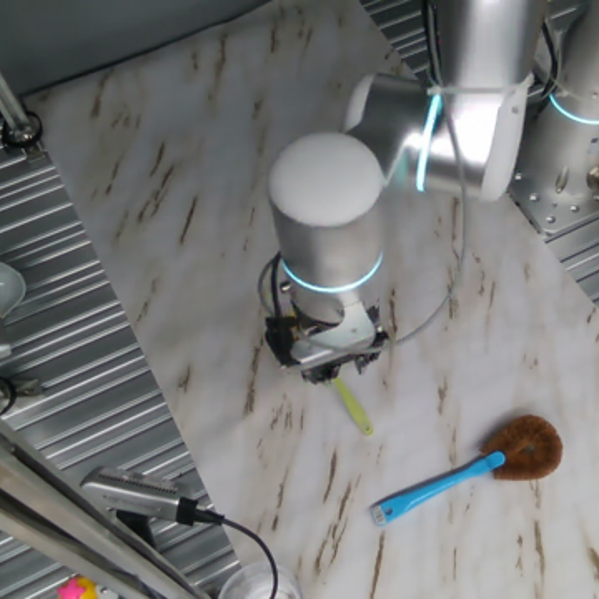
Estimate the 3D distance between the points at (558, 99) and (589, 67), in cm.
8.9
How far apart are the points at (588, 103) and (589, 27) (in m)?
0.12
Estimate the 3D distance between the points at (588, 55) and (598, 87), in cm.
5.0
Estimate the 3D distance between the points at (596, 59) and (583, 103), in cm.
8.1
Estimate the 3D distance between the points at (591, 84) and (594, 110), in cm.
4.9
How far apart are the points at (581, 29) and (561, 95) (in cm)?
11.1
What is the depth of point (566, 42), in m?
1.02
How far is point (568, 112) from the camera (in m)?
1.08
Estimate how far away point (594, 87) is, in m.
1.02
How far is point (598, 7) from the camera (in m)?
0.93
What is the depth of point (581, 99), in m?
1.05
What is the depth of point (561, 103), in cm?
108.6
